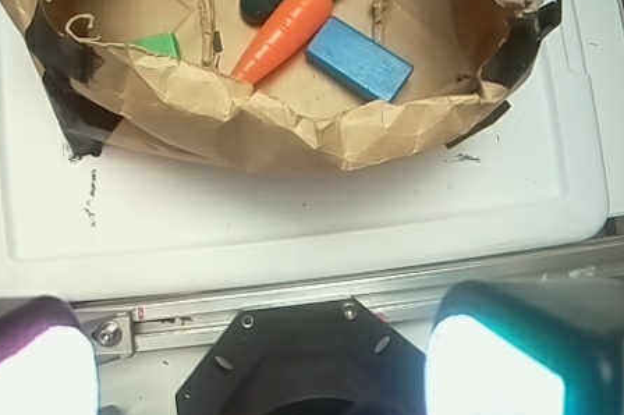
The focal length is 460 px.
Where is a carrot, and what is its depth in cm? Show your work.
Pixel: (304, 10)
Edges: (282, 3), (315, 32)
Apparent size = √((315 - 282)² + (32 - 3)²) = 44 px
Real size ≈ 2.8 cm
Distance = focal length · real size / apparent size = 460 · 2.8 / 44 = 29.3 cm
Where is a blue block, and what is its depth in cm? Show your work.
Pixel: (350, 57)
Edges: (315, 35), (398, 88)
Apparent size = √((398 - 315)² + (88 - 35)²) = 98 px
Real size ≈ 6.1 cm
Distance = focal length · real size / apparent size = 460 · 6.1 / 98 = 28.6 cm
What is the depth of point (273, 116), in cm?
19.0
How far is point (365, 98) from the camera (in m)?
0.285
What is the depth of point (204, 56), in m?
0.299
